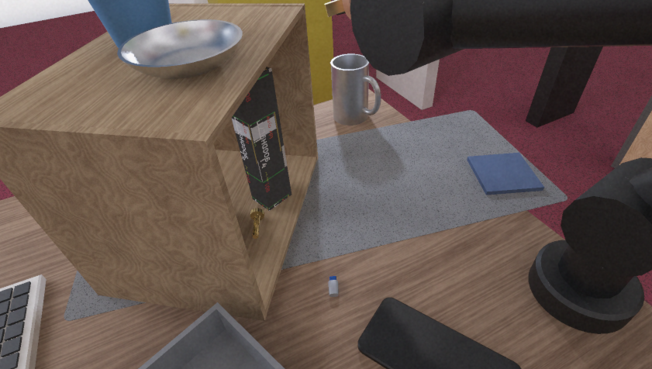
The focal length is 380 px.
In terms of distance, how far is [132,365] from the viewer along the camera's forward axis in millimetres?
386

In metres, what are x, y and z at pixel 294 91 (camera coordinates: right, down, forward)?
(-0.046, -0.135, 0.541)

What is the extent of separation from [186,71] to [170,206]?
11.0cm

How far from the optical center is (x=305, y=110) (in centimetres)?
55.9

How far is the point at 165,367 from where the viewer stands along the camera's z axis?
35.9 cm

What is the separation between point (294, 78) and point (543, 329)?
425 mm

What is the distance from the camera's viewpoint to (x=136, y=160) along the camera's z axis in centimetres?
27.9

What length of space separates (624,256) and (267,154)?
1.228 feet

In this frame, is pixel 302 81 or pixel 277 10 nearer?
pixel 277 10

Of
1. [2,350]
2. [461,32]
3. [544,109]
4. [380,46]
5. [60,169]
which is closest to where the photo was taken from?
[461,32]

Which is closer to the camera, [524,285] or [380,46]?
[380,46]

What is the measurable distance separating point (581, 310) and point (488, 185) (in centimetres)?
21.4

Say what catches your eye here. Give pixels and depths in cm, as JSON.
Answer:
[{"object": "tile", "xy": [504, 174], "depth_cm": 56.1}, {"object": "box", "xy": [263, 143], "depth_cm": 46.1}, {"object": "plug", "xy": [333, 287], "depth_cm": 43.3}, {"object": "mug", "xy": [352, 89], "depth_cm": 64.5}]

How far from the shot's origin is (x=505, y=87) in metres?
2.315

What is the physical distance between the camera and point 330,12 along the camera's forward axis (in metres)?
0.411

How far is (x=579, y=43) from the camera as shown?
22.5 centimetres

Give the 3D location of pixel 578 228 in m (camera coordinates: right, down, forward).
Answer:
(0.227, 0.039, 0.338)

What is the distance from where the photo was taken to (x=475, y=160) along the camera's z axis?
1.931 feet
